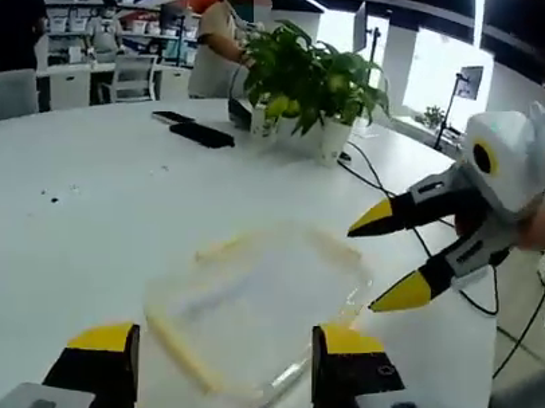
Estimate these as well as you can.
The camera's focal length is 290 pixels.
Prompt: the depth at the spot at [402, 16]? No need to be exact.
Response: 463 cm

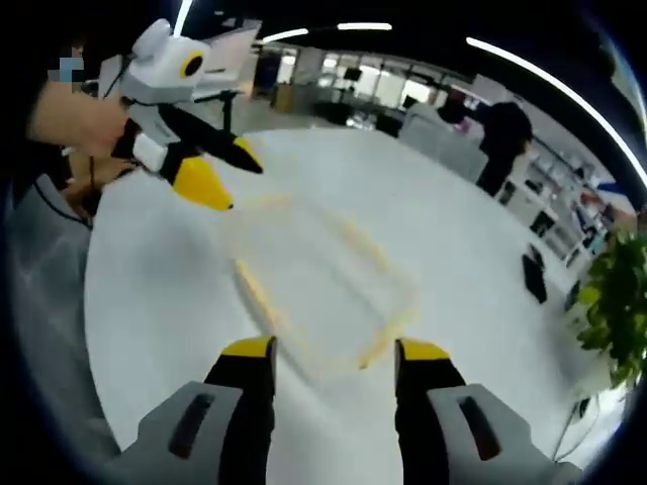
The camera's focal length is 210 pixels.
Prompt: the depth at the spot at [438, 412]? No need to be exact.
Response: 4 cm

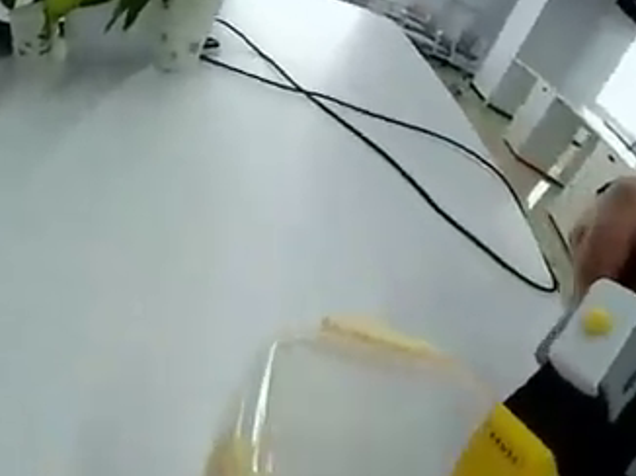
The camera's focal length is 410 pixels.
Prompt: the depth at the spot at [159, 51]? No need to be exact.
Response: 44 cm

